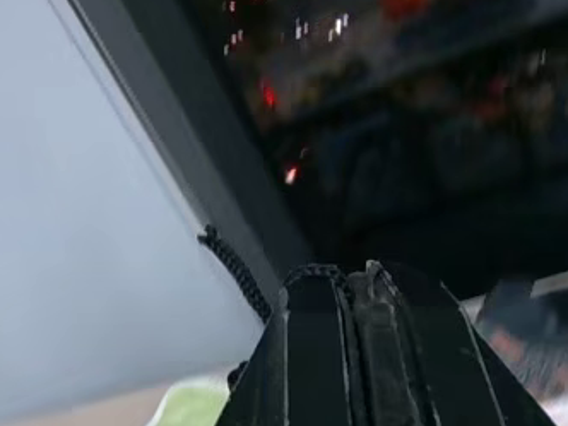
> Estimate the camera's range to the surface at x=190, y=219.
82 cm
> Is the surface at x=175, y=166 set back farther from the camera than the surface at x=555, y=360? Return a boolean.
true
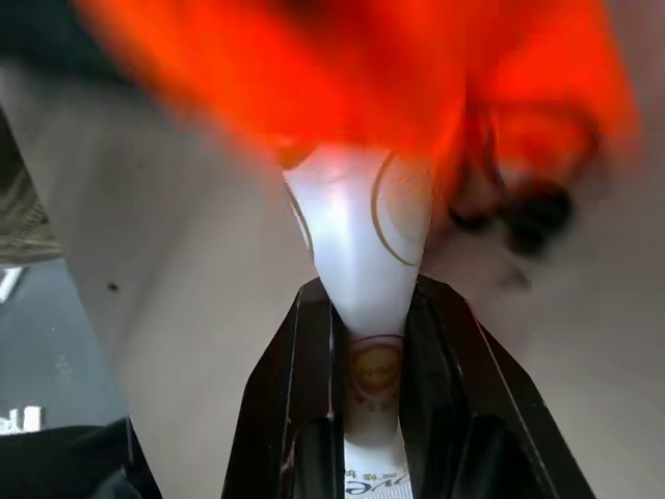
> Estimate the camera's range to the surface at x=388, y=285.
7 cm
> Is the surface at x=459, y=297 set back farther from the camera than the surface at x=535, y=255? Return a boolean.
false
